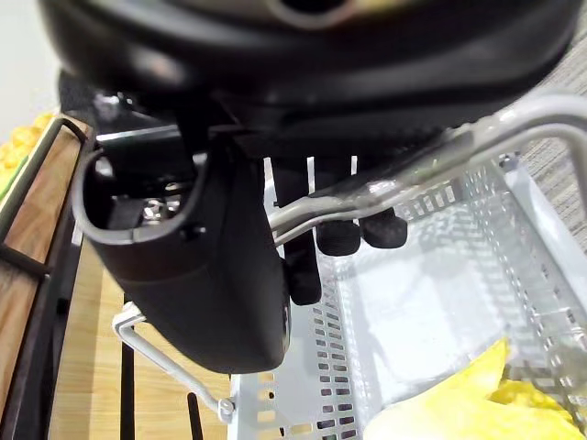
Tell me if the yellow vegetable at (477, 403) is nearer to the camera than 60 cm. Yes.
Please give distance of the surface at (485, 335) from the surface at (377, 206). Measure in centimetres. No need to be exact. Close to 29 cm.
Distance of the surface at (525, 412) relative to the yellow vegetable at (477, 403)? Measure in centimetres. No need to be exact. Roughly 3 cm in a straight line.
